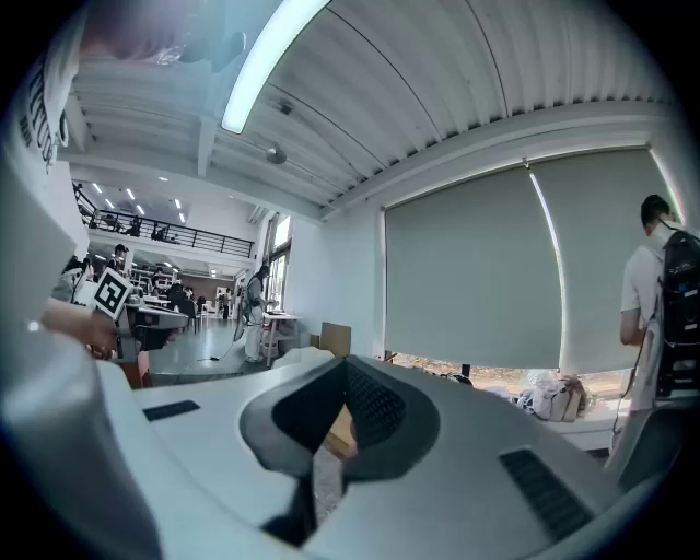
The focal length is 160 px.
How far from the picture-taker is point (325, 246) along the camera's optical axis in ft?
8.76

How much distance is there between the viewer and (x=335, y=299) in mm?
2324

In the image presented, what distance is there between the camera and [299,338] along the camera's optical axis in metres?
2.52

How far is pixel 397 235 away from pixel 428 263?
0.53 metres

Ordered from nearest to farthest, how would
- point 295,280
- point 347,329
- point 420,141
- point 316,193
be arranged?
point 420,141, point 347,329, point 316,193, point 295,280

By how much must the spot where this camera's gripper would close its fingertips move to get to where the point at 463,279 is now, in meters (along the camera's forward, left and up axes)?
(1.216, -1.045, 0.015)

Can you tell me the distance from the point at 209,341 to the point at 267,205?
10.011 ft

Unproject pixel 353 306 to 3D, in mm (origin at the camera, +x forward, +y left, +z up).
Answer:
(2040, -59, -397)

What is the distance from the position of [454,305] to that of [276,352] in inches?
113.66

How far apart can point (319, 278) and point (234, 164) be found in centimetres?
205.9

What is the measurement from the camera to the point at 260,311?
2.36 metres

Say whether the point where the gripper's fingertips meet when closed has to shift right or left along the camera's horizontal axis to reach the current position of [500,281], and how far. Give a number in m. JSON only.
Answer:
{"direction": "right", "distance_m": 1.263}

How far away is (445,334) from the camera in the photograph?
1370 millimetres

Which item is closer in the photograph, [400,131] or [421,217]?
[400,131]

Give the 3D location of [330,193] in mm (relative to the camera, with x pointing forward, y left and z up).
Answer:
(2313, 274, 1236)

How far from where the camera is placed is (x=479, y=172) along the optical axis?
1186mm

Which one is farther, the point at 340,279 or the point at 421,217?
the point at 340,279

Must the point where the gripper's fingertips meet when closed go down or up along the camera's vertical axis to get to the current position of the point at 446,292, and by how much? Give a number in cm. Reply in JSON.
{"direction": "down", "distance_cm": 11.2}

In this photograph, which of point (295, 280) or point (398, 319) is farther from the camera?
point (295, 280)

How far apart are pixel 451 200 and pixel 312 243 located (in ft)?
7.63

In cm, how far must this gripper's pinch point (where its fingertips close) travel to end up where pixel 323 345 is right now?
249.8

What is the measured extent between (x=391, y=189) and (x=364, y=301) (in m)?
1.39

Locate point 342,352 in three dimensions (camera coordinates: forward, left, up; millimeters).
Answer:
(2043, 82, -1020)

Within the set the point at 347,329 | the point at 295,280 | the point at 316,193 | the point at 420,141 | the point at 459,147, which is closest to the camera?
the point at 459,147

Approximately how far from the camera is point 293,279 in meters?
3.37

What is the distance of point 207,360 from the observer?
1.91 meters

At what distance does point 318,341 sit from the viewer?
245.2 centimetres
